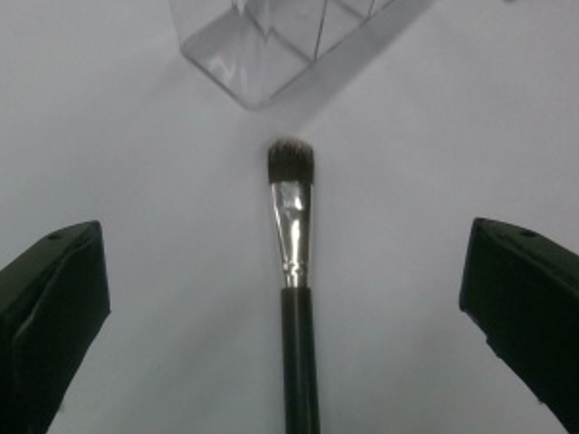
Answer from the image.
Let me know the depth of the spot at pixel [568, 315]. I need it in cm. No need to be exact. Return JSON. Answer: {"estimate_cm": 7}
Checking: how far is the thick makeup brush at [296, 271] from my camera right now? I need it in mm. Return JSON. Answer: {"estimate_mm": 169}
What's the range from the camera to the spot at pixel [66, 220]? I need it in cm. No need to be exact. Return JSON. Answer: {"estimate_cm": 17}
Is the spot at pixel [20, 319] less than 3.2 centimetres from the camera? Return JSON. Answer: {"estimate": false}
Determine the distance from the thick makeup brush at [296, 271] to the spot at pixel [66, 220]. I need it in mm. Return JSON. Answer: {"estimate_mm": 102}
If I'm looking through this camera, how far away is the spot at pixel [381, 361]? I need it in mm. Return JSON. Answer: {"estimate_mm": 165}
